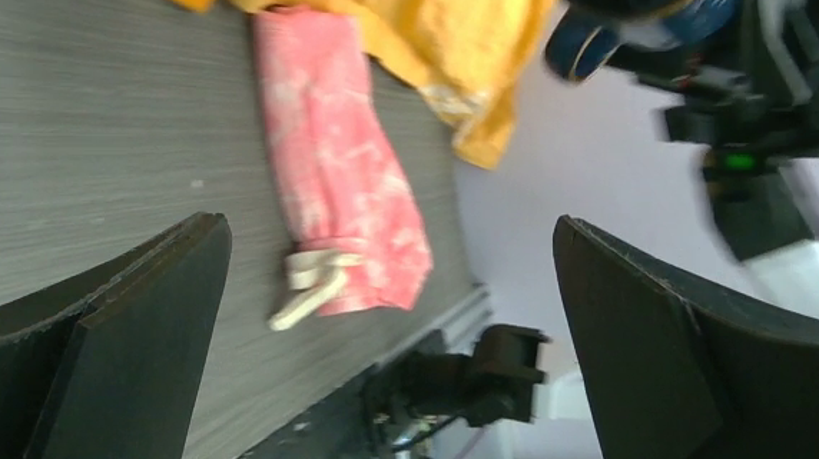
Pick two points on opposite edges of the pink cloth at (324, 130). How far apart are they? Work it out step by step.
Actual size ~ 28.4 cm
Edge pixels: (283, 7), (383, 305)
Size in the image = sqrt((383 - 283)**2 + (305 - 7)**2) = 314 px
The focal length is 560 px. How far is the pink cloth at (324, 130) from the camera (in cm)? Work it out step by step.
Distance = focal length * actual size / size in the image = 560 * 28.4 / 314 = 50.6 cm
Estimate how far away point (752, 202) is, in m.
0.35
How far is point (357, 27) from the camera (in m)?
0.55
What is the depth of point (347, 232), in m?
0.47
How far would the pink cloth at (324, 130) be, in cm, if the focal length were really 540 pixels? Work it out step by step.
Distance = focal length * actual size / size in the image = 540 * 28.4 / 314 = 48.8 cm
